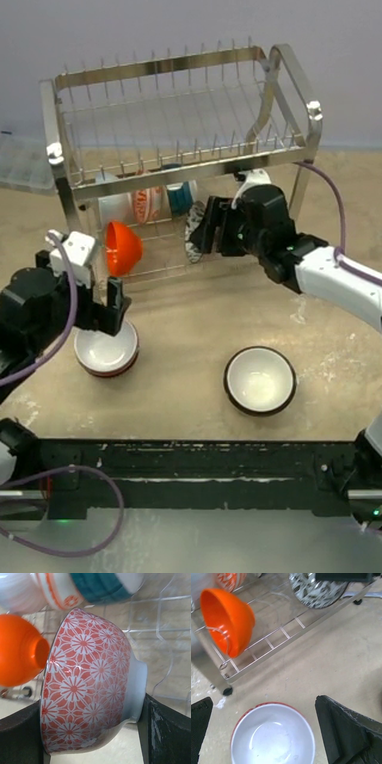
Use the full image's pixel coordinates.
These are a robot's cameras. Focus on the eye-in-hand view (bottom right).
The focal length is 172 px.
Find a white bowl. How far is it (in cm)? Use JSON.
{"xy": [273, 737], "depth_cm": 26.6}
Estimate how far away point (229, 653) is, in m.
0.28
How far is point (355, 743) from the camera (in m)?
0.09
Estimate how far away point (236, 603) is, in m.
0.24
